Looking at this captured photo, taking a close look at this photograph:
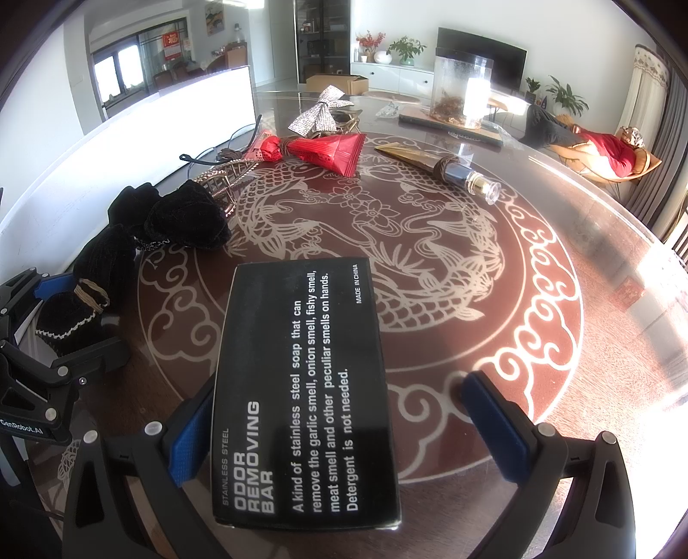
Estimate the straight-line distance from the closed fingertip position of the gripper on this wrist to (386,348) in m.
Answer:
0.02

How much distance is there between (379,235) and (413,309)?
59 millimetres

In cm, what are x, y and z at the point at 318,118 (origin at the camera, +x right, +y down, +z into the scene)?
(-3.0, -17.6, 21.8)

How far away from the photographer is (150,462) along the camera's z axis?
4.5cm

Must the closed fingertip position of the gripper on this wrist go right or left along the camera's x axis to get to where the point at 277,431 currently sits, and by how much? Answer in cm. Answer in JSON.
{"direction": "left", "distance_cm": 2.2}

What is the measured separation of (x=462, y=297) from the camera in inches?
5.56

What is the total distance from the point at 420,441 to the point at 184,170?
13.65 inches

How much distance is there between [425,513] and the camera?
79mm

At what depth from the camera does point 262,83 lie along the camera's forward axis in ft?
10.00

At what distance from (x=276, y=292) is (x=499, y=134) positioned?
1.354 feet

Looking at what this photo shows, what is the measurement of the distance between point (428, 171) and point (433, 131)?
0.14m

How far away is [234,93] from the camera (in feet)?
0.81

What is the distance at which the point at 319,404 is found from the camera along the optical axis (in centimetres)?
7.6

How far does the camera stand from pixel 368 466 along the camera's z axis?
2.54 inches

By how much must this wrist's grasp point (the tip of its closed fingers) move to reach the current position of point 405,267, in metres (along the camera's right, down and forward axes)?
(0.033, -0.053, 0.024)

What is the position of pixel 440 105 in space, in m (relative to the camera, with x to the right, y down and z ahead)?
(0.138, -0.285, 0.305)

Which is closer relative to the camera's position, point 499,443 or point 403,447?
point 499,443

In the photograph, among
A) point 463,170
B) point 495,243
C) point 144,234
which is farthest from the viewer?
point 463,170

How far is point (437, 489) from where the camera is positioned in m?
0.09

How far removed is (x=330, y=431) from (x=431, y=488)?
59 mm

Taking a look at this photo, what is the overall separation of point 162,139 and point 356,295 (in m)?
0.30

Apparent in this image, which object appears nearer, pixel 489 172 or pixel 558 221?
pixel 558 221

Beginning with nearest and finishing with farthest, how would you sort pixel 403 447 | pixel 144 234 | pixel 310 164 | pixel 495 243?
pixel 403 447
pixel 144 234
pixel 495 243
pixel 310 164

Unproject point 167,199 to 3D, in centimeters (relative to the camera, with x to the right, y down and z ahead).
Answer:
(-11.9, -6.3, 13.5)

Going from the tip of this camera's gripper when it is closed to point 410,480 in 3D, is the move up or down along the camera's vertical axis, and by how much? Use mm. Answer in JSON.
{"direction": "down", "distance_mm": 40}

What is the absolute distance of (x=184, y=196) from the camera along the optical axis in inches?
5.43

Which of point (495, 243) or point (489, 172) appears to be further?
point (489, 172)
